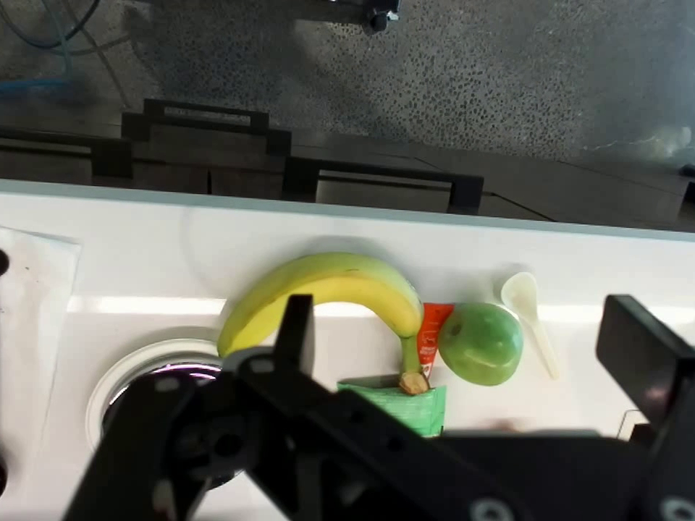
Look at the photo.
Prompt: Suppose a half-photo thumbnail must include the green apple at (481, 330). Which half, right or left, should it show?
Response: Right

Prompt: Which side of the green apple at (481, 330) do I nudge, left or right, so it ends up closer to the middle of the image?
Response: Right

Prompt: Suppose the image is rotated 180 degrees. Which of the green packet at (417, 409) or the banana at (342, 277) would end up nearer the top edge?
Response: The green packet

